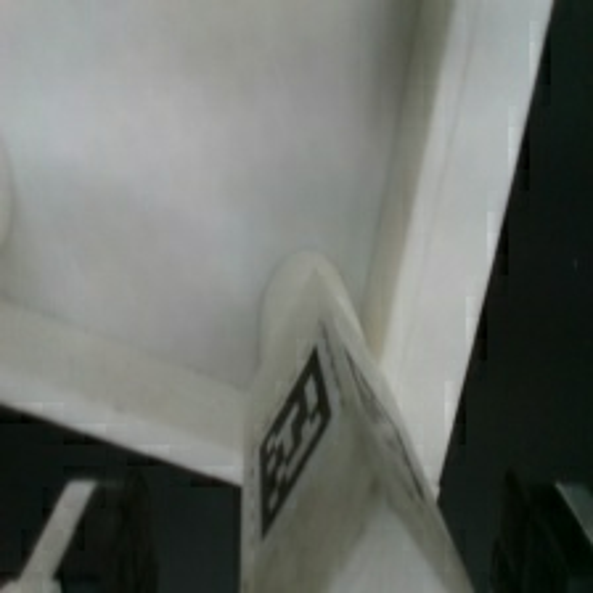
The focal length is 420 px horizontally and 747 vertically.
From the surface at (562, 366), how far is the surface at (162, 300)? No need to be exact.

About 15 cm

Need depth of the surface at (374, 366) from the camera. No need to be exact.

About 12 cm

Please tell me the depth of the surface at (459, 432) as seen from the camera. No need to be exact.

About 17 cm

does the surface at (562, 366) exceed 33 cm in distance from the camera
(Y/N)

N

